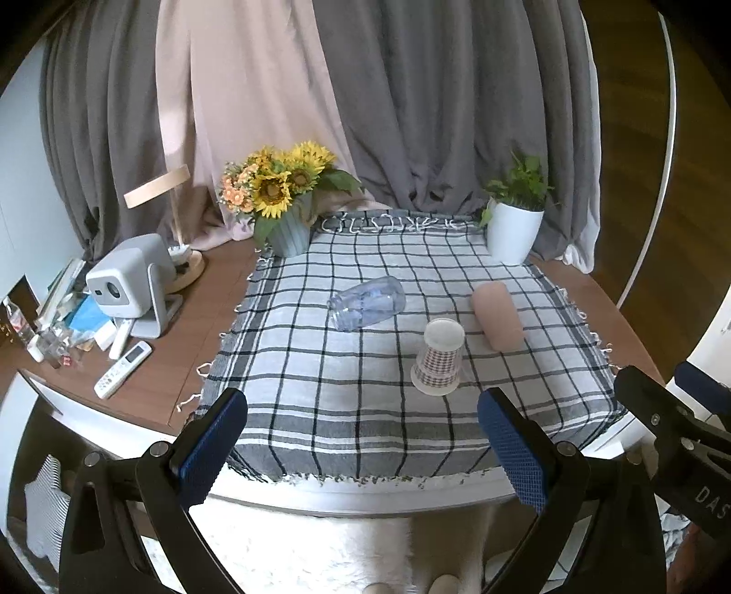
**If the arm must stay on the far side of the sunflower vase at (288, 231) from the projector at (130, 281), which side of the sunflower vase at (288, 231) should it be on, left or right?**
Right

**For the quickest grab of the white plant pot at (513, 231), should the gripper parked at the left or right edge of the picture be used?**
Right

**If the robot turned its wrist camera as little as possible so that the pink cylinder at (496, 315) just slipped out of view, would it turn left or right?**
Left

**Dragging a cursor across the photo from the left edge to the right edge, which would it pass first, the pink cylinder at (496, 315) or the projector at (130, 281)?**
The projector

